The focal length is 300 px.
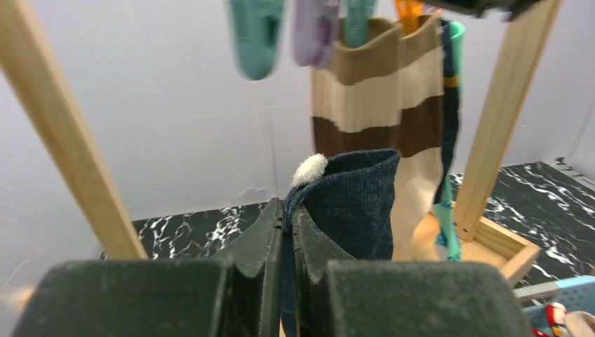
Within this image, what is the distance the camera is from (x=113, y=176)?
65.8cm

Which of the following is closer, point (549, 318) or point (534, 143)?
point (549, 318)

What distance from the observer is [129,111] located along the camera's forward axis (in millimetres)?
600

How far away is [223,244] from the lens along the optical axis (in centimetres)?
62.9

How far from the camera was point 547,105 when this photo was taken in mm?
726

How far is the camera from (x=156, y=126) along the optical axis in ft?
2.044

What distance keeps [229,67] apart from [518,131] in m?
0.720

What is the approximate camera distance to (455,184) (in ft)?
2.465

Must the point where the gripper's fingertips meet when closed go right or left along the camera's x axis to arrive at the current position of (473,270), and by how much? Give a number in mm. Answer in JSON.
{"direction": "right", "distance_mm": 22}

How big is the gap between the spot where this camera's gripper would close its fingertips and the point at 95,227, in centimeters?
11.5

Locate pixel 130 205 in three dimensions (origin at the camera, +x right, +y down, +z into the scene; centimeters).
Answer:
(-37.4, 7.9, 70.0)

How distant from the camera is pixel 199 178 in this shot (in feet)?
2.282

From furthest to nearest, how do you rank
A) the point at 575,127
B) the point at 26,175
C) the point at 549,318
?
the point at 575,127 → the point at 26,175 → the point at 549,318

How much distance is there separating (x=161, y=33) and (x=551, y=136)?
952 millimetres

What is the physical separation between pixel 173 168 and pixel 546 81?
87.4 cm

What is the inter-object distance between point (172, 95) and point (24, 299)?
41.3cm

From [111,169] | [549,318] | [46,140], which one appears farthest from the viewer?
[111,169]

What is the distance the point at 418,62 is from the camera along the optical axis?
24.4 cm

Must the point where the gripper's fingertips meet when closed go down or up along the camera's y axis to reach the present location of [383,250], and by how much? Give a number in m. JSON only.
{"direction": "down", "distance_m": 0.024}

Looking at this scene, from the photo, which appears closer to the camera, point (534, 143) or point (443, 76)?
point (443, 76)

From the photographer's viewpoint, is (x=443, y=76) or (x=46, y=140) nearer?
(x=46, y=140)

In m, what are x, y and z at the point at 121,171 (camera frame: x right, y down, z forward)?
(-0.373, 0.000, 0.657)

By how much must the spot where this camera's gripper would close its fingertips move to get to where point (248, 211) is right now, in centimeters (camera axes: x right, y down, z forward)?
(-9.9, 7.7, 56.6)

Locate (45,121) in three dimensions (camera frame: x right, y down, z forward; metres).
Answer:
(-0.113, -0.023, 0.138)

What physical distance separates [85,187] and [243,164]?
0.536 metres

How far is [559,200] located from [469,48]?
39.5cm

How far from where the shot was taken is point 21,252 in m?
0.465
